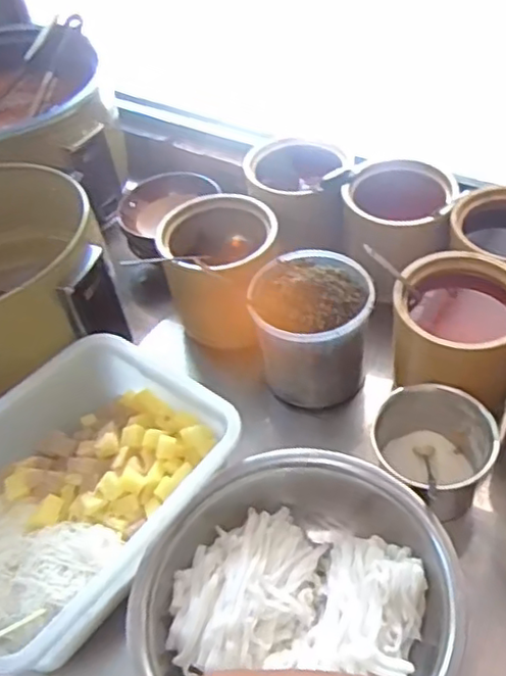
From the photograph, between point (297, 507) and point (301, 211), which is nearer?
point (297, 507)

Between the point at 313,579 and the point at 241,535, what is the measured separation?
9.0 centimetres

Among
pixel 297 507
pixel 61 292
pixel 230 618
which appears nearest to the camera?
pixel 230 618

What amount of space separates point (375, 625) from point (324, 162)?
0.680 metres

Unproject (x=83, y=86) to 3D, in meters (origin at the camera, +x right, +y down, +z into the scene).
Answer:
(-0.282, -0.423, 1.128)

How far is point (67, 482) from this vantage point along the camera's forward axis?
2.553 feet

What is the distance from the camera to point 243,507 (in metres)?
0.717

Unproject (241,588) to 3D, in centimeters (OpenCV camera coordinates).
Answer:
(-1.0, 25.0, 66.3)

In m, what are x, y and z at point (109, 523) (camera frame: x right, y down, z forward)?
(-0.155, 0.203, 0.743)

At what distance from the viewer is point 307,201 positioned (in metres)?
1.017

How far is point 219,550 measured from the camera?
0.705 metres

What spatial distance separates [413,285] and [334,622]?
394 millimetres

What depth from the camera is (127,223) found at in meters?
1.098

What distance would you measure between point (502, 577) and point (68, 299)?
62.4 centimetres

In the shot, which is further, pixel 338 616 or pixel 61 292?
pixel 61 292

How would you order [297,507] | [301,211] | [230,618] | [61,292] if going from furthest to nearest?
[301,211] → [61,292] → [297,507] → [230,618]

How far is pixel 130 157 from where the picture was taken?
1.327m

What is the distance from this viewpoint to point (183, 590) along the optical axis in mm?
676

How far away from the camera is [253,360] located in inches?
35.88

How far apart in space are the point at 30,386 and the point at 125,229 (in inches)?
14.65

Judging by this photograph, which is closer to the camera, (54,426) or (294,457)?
(294,457)

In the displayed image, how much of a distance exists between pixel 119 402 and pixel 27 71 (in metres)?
0.699

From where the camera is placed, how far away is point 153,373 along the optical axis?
2.651 feet
